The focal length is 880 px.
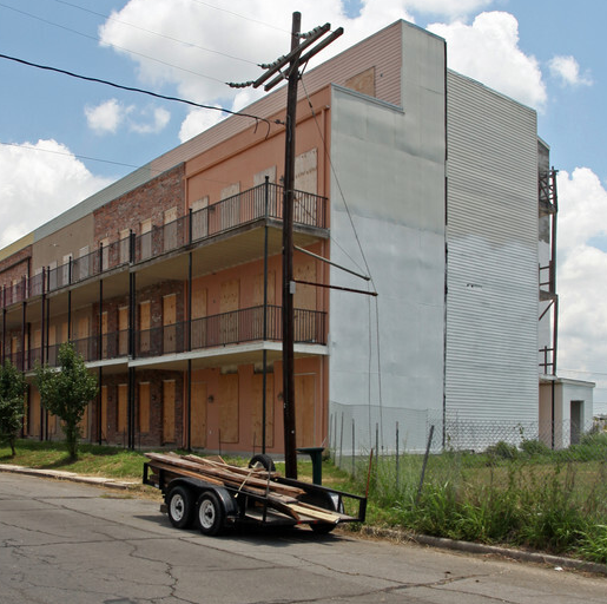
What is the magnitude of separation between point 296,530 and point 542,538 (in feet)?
11.9

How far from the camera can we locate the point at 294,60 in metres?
16.4

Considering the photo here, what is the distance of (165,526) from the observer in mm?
12942

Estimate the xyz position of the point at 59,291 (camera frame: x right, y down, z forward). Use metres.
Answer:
(-9.89, -0.40, 35.22)

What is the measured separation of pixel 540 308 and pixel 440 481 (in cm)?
1978

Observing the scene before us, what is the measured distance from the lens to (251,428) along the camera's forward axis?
25894 mm

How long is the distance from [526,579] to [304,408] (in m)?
14.0

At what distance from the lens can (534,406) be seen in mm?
29196

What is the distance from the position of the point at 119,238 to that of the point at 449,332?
583 inches

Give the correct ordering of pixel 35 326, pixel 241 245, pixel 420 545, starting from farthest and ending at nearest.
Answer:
pixel 35 326 > pixel 241 245 > pixel 420 545

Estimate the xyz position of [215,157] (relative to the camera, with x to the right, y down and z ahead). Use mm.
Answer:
(-2868, -4680, 28171)

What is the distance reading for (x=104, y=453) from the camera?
26.6m

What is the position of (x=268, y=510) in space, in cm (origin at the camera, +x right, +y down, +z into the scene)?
(-49, 284, 1225)

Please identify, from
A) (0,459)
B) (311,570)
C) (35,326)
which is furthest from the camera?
(35,326)

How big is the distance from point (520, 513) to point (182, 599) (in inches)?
215

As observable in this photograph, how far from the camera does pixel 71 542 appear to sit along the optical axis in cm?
1088

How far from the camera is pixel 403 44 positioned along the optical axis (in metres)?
25.2

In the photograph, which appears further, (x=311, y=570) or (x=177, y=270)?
(x=177, y=270)

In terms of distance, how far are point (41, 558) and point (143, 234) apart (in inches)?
867

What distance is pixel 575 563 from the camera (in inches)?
417

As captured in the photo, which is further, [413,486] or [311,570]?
[413,486]

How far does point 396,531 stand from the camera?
42.3 ft

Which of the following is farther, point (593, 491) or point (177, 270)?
point (177, 270)
